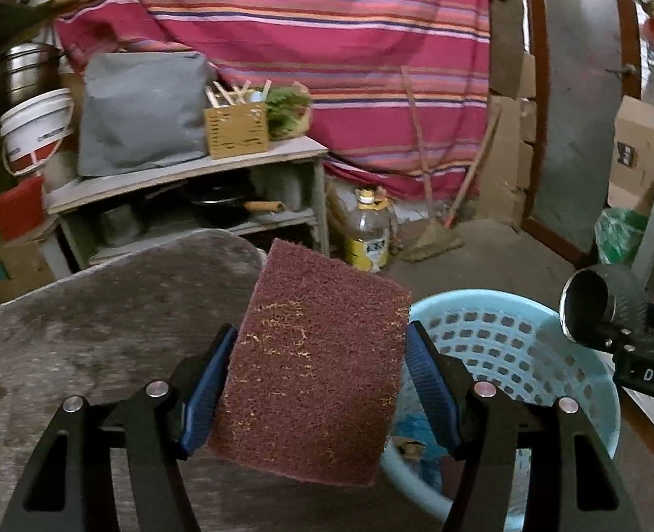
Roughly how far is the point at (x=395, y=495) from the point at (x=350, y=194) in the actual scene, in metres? 1.191 metres
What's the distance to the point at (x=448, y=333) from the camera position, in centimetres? 32.7 centimetres
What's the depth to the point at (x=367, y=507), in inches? 5.8 inches
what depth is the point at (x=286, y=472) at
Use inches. 3.3 inches
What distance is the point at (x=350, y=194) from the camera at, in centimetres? 125.8 centimetres
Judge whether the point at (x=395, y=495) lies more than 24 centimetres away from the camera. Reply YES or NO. NO
